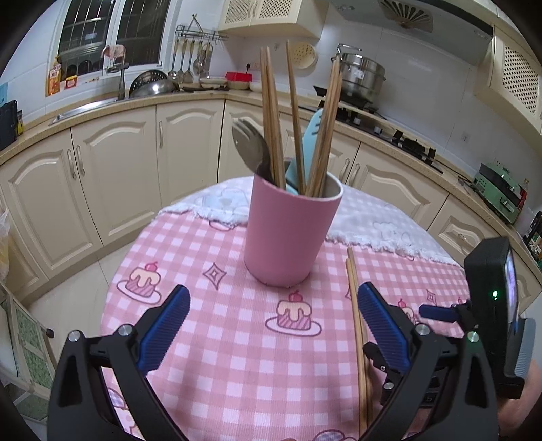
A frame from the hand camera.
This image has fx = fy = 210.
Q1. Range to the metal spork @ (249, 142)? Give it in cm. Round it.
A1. 14 cm.

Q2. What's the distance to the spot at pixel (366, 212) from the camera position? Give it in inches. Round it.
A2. 15 in.

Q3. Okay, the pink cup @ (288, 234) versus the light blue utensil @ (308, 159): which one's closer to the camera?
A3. The pink cup.

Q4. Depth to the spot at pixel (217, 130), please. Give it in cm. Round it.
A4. 114 cm.

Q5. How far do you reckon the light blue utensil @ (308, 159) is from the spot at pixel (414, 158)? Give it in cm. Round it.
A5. 70 cm.

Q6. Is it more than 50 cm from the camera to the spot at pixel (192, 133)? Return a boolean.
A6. True

